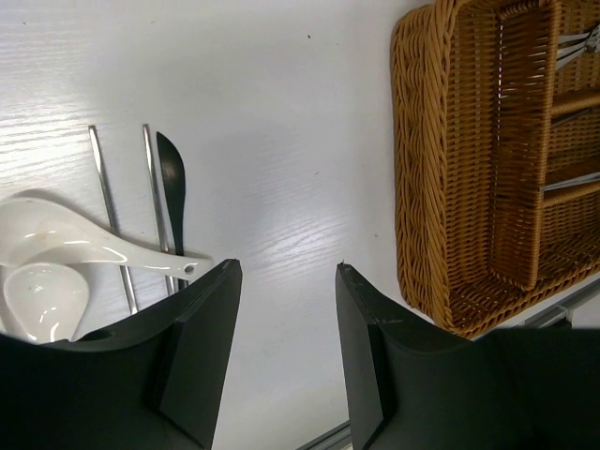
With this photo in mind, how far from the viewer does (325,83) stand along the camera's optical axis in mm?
277

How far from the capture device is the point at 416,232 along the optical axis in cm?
31.7

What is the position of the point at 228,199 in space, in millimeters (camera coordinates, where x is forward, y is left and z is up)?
(267, 52, 21)

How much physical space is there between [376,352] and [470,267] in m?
0.364

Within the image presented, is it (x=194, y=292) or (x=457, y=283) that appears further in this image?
(x=457, y=283)

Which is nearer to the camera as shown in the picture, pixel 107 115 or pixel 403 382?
pixel 403 382

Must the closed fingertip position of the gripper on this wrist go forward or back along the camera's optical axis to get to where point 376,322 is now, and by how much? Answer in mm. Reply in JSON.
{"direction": "back", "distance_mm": 66}

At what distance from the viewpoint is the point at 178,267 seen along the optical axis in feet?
0.852

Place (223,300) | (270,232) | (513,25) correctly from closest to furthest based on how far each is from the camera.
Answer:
(223,300) → (270,232) → (513,25)

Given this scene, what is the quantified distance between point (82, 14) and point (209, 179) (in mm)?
117

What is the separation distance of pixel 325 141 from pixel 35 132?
19.0 cm

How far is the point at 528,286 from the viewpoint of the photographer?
36.2 centimetres

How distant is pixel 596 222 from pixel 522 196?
0.221 metres

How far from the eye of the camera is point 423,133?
0.872 feet

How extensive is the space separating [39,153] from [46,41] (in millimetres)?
61

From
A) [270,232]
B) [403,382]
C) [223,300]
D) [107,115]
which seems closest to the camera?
[403,382]

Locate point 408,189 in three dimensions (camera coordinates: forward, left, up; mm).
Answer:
(313, -92, 33)

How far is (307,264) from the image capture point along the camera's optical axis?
1.024 feet

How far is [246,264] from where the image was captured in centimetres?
28.7

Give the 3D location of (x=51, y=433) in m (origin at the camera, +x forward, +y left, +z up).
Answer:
(0.045, 0.031, -0.025)

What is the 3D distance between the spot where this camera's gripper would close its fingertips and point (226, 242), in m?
0.135

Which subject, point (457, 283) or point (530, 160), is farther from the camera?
point (457, 283)

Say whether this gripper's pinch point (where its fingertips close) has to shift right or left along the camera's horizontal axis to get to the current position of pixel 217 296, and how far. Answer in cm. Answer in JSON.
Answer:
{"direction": "left", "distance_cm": 2.0}

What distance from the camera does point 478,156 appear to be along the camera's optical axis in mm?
357

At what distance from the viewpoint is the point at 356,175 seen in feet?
1.018

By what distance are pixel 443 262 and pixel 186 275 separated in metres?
0.201

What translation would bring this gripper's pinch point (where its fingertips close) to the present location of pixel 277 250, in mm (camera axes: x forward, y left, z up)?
(147, 12, -1)
